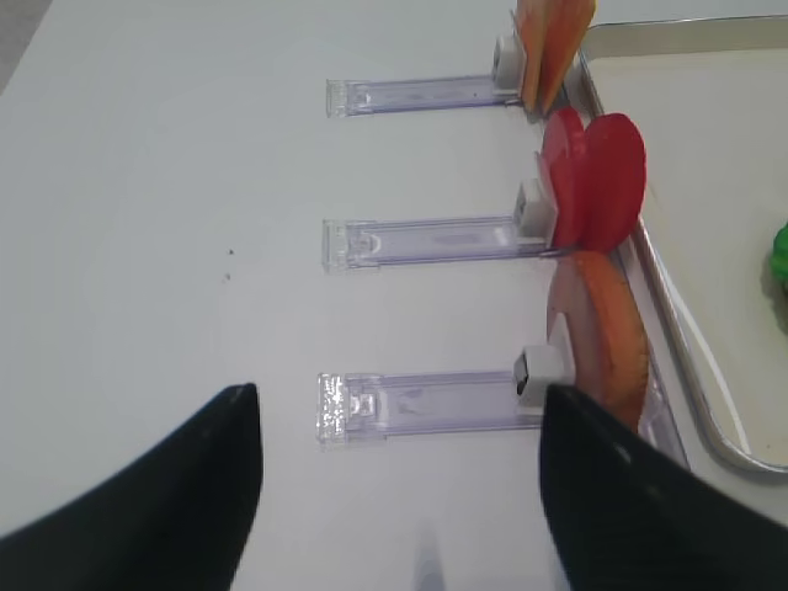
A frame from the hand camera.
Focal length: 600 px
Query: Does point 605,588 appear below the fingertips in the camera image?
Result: Yes
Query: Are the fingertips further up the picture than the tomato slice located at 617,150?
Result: No
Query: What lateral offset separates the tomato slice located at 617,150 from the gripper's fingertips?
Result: Right 12.3 centimeters
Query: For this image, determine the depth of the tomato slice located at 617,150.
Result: 33.1 centimeters
